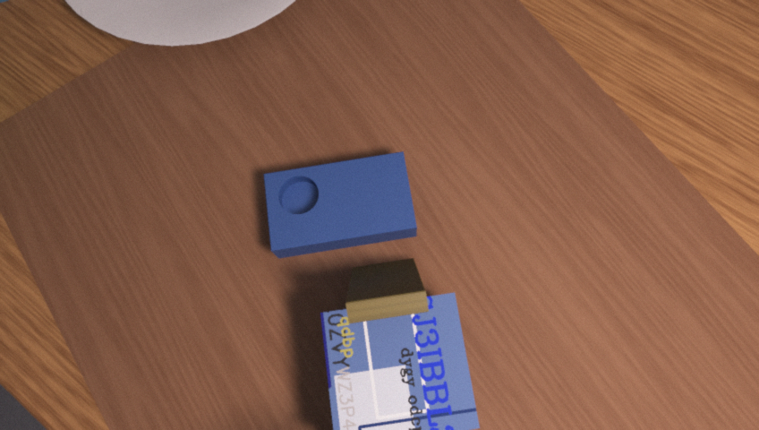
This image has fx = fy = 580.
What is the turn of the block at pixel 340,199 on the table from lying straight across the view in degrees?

9

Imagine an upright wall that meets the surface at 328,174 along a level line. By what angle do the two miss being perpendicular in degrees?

0

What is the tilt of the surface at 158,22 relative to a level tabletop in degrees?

16

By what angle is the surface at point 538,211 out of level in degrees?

0

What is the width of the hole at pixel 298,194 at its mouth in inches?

1

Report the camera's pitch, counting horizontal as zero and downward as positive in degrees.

72

